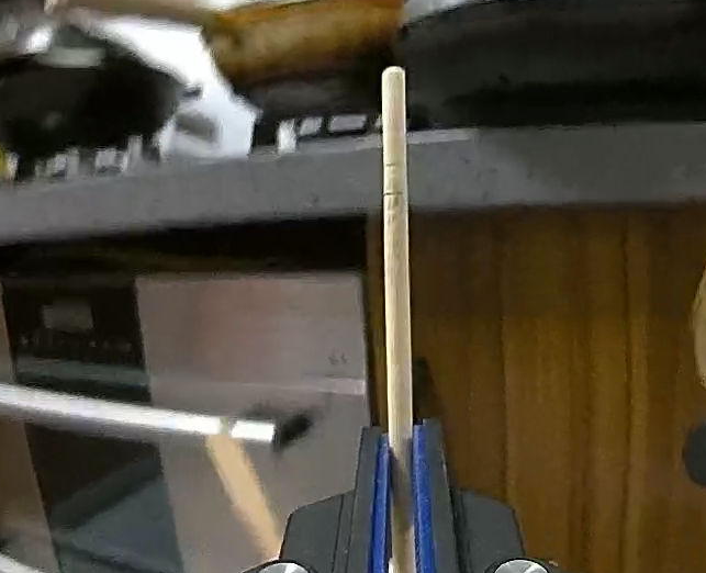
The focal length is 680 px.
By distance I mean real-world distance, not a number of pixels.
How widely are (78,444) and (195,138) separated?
689mm

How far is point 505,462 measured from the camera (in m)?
0.437

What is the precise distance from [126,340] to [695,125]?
1.502ft

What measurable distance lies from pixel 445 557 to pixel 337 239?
40.4 centimetres

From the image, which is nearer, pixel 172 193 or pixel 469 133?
pixel 469 133

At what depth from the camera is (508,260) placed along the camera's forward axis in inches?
16.27

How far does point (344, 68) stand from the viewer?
65.6cm

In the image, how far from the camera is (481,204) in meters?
0.388

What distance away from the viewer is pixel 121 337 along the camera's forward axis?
551 mm

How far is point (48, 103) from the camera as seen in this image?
85.8 cm

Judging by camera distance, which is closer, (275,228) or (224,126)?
(275,228)

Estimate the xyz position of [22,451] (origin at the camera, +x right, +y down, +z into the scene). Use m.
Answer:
(-0.352, 0.173, 0.641)

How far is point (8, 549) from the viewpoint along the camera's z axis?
2.281 ft

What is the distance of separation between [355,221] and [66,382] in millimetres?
327

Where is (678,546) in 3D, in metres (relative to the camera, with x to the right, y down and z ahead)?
(0.217, 0.178, 0.396)

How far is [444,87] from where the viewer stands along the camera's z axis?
395 mm

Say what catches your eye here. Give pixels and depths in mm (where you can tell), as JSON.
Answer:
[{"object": "grey tabletop", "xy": [625, 172], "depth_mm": 352}, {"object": "wooden chopstick", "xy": [396, 260]}]

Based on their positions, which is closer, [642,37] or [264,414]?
[642,37]
